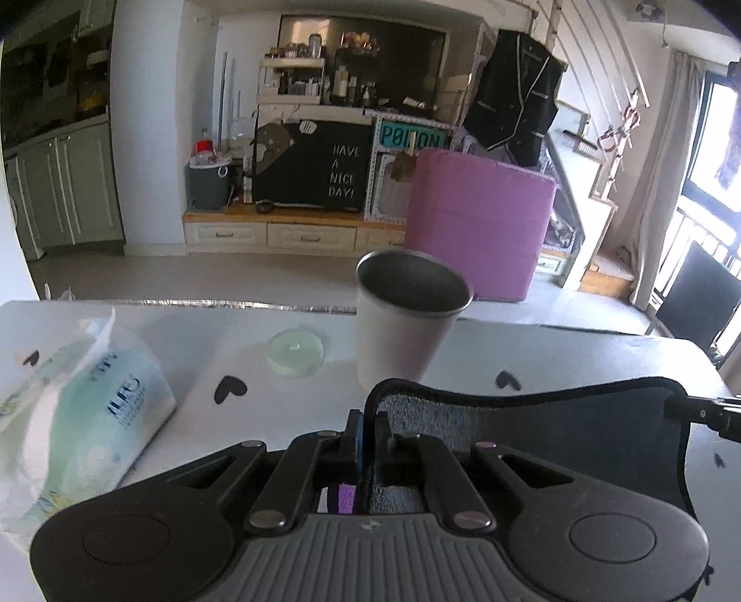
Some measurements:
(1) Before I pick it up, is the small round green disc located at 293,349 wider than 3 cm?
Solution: Yep
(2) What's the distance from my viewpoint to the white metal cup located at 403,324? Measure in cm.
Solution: Approximately 21.9 cm
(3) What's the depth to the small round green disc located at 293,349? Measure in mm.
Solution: Approximately 304 mm
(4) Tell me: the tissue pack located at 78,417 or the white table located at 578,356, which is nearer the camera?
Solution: The tissue pack
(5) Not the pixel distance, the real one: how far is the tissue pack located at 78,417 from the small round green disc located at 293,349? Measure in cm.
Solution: Approximately 19.2 cm
